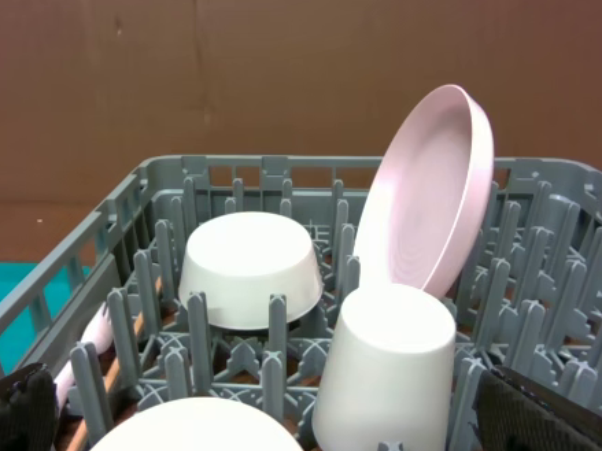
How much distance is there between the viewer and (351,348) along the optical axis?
0.709 ft

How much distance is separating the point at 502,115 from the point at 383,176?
0.253 meters

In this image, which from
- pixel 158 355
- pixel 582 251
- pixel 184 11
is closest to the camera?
pixel 158 355

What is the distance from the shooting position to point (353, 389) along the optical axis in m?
0.218

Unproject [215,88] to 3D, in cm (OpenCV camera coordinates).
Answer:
(-10.9, -17.6, 56.2)

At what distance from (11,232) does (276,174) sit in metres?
0.359

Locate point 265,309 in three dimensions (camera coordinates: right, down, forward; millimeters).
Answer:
(-25, 58, 310)

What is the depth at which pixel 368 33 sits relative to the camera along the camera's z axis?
0.533 metres

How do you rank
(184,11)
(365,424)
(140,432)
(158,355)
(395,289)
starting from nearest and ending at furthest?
(140,432) → (365,424) → (395,289) → (158,355) → (184,11)

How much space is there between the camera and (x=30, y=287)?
26.4cm

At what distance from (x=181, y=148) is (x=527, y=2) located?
44.9 centimetres

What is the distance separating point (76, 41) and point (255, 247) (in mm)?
408

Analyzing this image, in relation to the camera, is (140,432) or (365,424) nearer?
(140,432)

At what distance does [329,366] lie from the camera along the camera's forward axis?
0.234m

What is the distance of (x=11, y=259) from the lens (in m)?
0.491

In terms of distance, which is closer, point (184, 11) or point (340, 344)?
point (340, 344)

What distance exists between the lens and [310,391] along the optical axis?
11.42 inches

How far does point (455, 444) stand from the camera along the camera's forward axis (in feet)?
0.805

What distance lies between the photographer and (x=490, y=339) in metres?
0.345

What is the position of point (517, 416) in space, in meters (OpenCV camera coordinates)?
(0.039, 0.035, 0.084)

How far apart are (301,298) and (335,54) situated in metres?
0.341

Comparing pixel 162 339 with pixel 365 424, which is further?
pixel 162 339

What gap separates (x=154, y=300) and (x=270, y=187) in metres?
0.221
